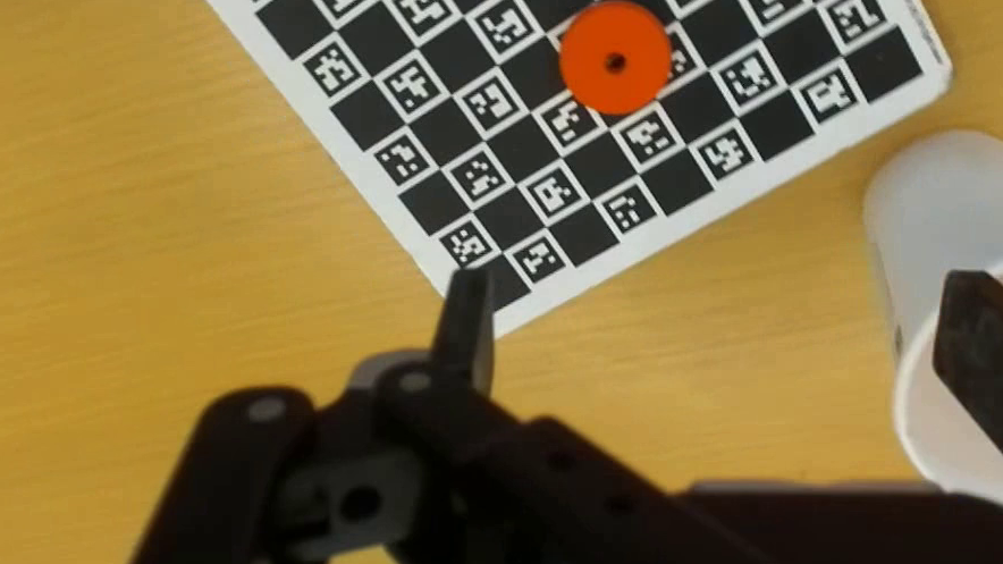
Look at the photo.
If the photo were rotated 90 degrees clockwise, which would be further left: the white cup or the orange disc?
the white cup
Camera's view: is rightward or leftward the way to push the white cup so it ends up touching the orange disc?
leftward
Tearing strips off a print of this image starting at its top, which of the white cup or the orange disc is torn away first?
the orange disc
On the horizontal interval spanning the centers of the white cup and the orange disc, which end, left or right, is the white cup at?
right
